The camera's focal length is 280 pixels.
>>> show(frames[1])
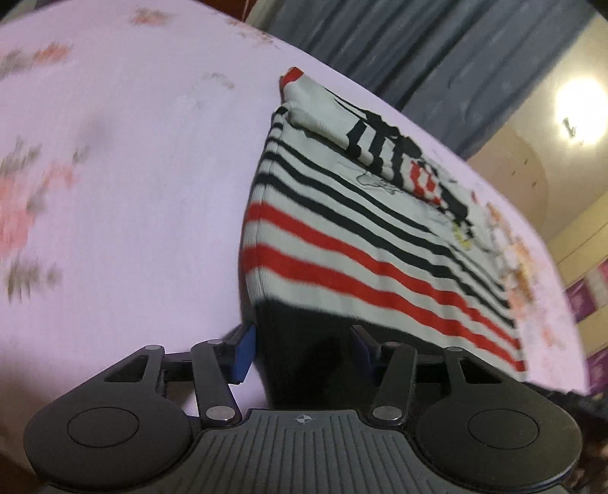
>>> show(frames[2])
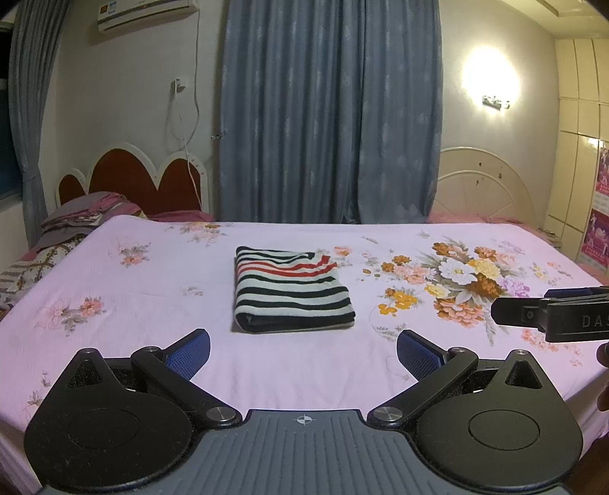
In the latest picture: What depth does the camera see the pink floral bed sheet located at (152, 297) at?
547 mm.
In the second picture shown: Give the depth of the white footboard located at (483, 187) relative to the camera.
2098 mm.
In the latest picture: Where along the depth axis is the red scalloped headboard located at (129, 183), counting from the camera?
1803 mm.
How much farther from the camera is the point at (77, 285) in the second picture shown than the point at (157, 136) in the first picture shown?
357 mm.
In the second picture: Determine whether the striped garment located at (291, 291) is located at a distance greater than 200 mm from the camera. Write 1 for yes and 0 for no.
1
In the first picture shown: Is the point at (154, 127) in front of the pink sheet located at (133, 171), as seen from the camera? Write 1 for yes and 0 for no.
0
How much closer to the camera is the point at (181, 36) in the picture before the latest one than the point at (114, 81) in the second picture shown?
1190 mm.
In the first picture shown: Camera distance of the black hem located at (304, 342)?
150 mm.
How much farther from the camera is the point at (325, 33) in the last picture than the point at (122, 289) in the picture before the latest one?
1399 mm.
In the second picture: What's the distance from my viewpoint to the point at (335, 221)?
2059 mm.
